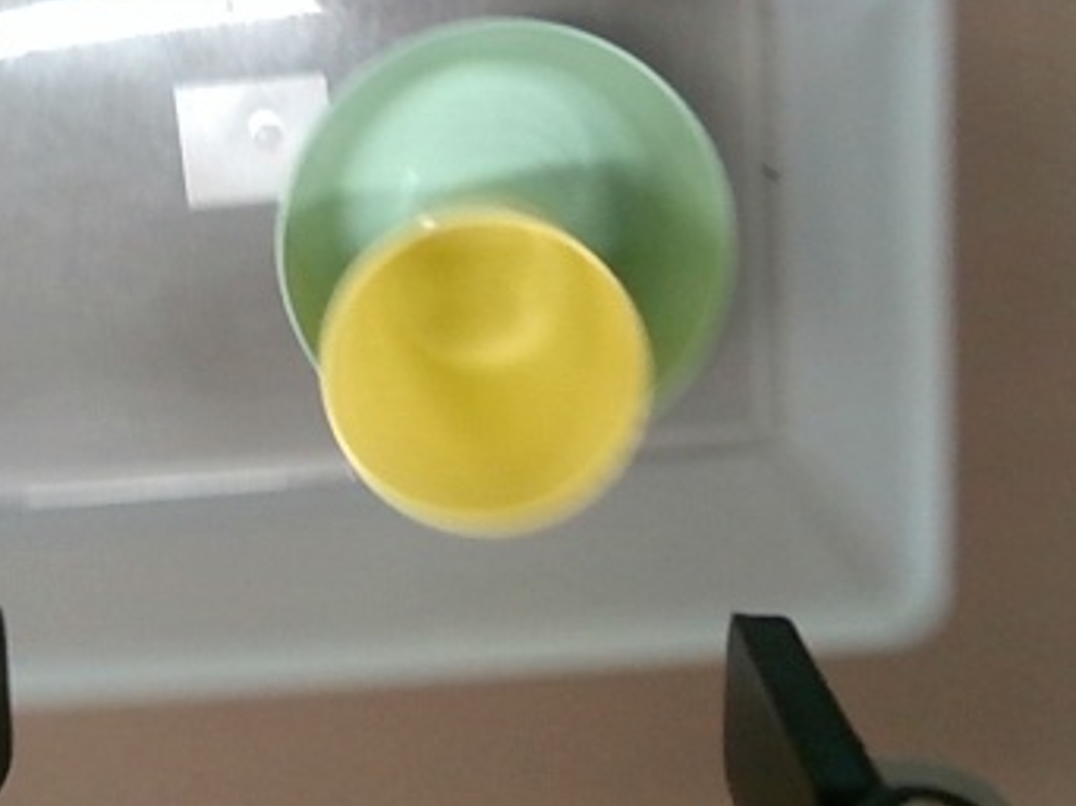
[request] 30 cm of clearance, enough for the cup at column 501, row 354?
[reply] yes
